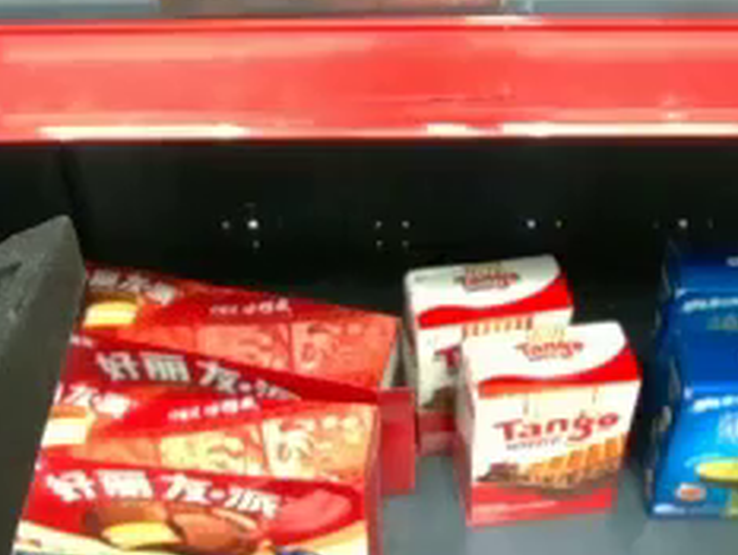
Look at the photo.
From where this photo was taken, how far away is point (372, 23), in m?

It's 0.347 m away.

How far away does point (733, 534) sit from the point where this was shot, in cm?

About 57.4 cm.

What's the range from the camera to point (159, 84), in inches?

Its depth is about 14.2 in.

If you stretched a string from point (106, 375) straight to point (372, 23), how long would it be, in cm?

Roughly 27.3 cm.

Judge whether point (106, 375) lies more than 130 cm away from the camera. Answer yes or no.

No

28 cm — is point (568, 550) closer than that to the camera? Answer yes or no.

No

